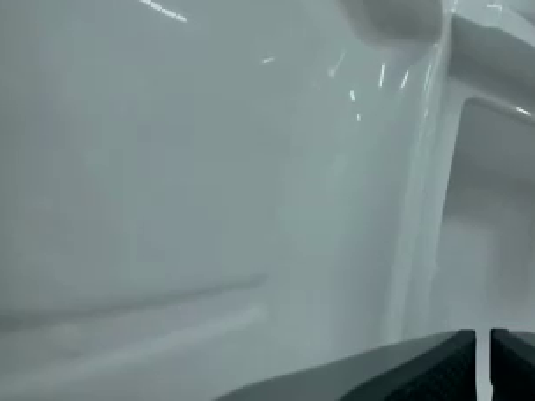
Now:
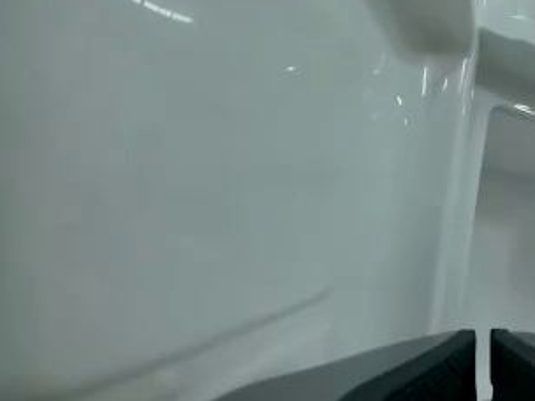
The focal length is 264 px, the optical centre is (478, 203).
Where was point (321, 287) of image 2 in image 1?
[261, 278]
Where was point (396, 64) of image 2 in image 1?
[360, 49]
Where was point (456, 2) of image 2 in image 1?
out of view
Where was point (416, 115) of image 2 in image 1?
[378, 101]
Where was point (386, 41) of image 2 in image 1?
[346, 22]
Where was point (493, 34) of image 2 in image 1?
[467, 21]
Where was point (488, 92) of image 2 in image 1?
[461, 83]
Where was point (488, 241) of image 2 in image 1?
[466, 243]
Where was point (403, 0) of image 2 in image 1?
out of view
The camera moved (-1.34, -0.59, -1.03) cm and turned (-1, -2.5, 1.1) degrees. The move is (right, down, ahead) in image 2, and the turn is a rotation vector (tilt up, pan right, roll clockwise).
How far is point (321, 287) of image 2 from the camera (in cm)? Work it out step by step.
Match in image 1: (261, 278)
Lens distortion: too large to triangulate
Estimated depth ≈ 9.5 cm
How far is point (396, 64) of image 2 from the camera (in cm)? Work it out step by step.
Match in image 1: (360, 49)
Lens distortion: too large to triangulate
Estimated depth ≈ 12.6 cm
